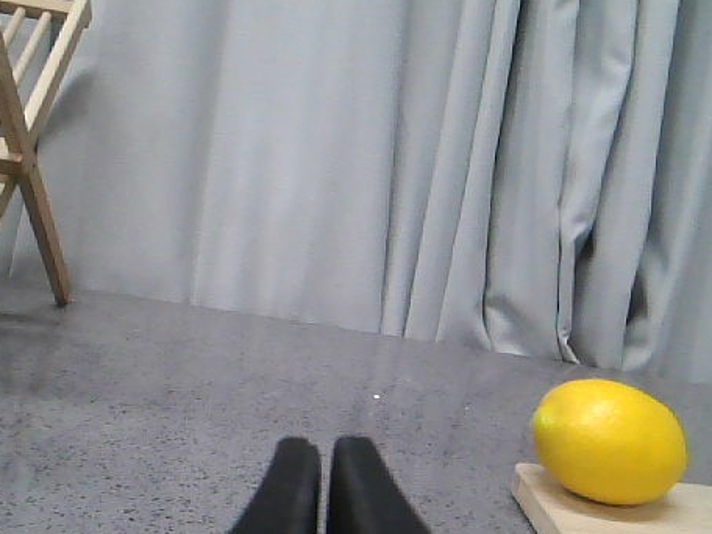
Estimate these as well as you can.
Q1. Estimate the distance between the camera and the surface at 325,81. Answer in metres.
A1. about 0.743 metres

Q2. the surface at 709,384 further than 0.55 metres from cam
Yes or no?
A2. yes

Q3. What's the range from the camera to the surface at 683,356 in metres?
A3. about 0.845 metres

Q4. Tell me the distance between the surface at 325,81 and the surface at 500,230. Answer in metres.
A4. about 0.230 metres

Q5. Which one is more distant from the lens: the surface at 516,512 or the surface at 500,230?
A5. the surface at 500,230

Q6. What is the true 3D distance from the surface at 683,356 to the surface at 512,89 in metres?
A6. about 0.345 metres

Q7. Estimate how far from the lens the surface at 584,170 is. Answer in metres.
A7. about 0.752 metres

